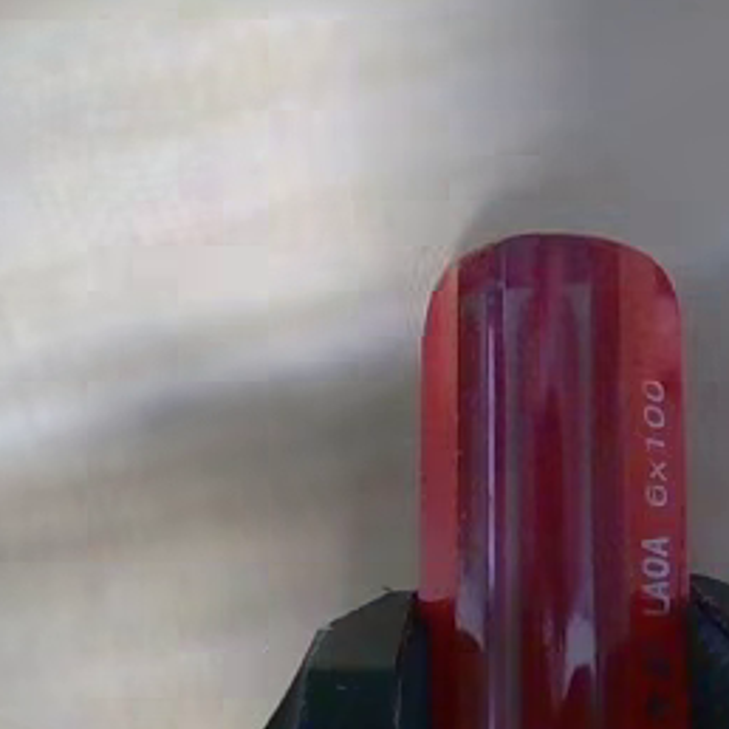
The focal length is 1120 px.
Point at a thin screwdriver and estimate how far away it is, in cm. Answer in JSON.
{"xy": [558, 690], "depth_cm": 8.8}
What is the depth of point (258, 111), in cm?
12.1
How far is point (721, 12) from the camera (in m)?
0.116
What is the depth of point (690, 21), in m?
0.116
